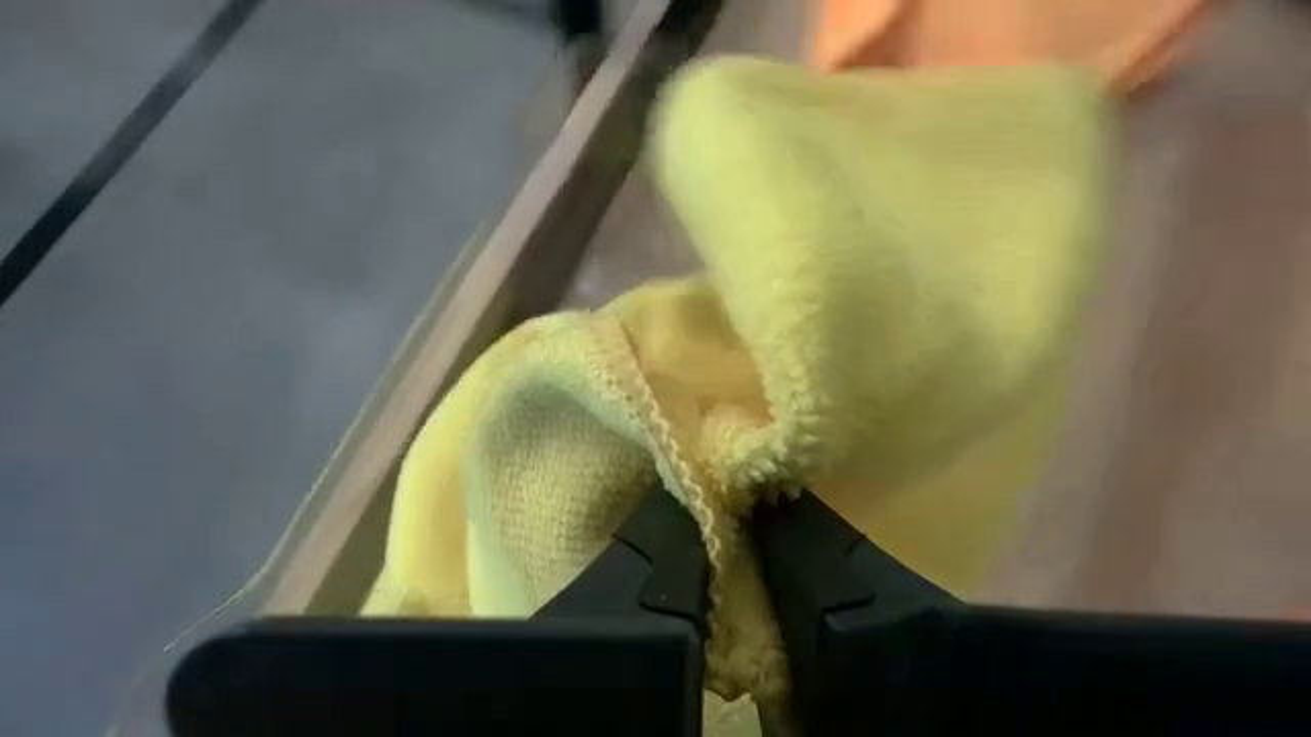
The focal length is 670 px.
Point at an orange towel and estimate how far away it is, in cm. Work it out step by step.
Position in the image: (1117, 37)
Edges: (814, 46), (1178, 46)
Span in pixels = 1178 - 814 = 364 px
Actual span ≈ 17.2 cm
Distance = focal length · actual span / span in pixels = 670 · 17.2 / 364 = 31.7 cm
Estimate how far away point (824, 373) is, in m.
0.095
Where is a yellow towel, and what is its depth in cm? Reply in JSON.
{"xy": [840, 367], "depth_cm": 9.9}
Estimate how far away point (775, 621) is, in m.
0.074
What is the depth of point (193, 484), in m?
1.169
